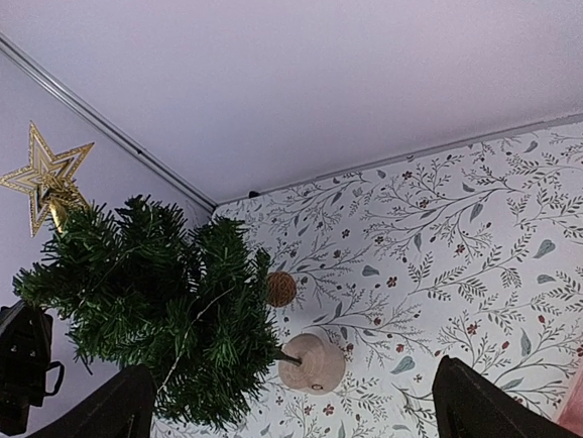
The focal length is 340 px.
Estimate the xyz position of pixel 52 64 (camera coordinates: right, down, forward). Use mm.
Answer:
(-598, -384, 657)

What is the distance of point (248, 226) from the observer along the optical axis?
0.81m

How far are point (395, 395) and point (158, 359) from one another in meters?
0.28

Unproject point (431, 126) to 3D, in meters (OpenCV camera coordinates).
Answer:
(0.234, -0.153, 0.531)

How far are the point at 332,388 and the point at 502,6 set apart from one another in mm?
547

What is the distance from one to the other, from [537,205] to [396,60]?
281 millimetres

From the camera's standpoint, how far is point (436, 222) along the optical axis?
47.2 cm

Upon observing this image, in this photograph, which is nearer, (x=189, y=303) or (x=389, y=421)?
(x=189, y=303)

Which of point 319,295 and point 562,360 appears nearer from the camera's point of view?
point 562,360

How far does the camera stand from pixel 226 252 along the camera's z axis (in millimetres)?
305

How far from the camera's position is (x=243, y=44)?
507 millimetres

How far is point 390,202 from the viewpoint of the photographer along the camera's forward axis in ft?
1.82

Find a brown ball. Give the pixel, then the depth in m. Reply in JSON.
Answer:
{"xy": [281, 289], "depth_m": 0.504}

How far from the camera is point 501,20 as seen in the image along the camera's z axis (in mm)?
331

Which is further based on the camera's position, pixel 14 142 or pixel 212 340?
pixel 14 142

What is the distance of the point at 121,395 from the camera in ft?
0.26

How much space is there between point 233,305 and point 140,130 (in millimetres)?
702

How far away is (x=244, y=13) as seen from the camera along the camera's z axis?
45.2cm
